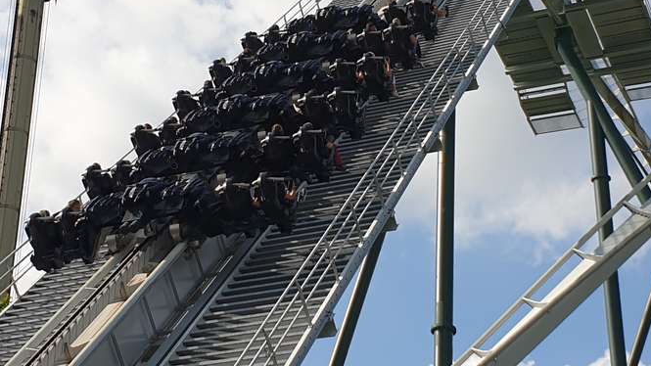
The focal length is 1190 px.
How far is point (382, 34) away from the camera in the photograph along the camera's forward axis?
17.6 m

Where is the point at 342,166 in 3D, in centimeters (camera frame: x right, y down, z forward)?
(21, -21, 1502)

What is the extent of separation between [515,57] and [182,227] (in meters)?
14.3

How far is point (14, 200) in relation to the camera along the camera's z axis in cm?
4020

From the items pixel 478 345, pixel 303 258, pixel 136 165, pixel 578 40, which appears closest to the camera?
pixel 478 345

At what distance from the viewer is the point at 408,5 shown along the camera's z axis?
18.7 m

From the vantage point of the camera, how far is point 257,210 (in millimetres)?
13691

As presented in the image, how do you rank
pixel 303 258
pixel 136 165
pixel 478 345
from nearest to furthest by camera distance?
pixel 478 345 < pixel 303 258 < pixel 136 165

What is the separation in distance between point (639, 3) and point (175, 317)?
1575 cm

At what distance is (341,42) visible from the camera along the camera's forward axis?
17.9 m

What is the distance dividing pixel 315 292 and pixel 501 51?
14956 mm

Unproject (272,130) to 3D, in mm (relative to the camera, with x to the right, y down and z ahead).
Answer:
(-652, -647, 14628)

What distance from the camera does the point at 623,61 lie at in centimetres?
2626

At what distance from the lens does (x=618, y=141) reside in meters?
22.0

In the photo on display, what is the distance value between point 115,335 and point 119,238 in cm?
250

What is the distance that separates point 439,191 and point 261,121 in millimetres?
4511

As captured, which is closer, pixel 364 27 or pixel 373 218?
pixel 373 218

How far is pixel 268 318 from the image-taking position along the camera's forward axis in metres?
11.8

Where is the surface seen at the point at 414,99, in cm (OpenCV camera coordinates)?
(127, -119, 1685)

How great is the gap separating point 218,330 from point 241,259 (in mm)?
1640

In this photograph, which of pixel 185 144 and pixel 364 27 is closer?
pixel 185 144

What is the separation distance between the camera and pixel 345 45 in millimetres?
17855
